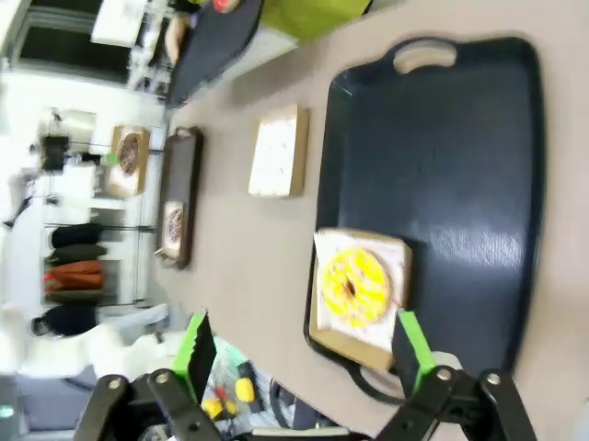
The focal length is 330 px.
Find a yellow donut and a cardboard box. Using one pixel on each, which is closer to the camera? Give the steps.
Yellow donut: pixel (356, 285), depth: about 37.7 cm
Cardboard box: pixel (125, 179), depth: about 61.9 cm
Compare the depths: 37.7 < 61.9
Closer: yellow donut
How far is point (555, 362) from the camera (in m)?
0.229
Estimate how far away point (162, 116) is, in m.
4.241
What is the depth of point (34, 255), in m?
3.209
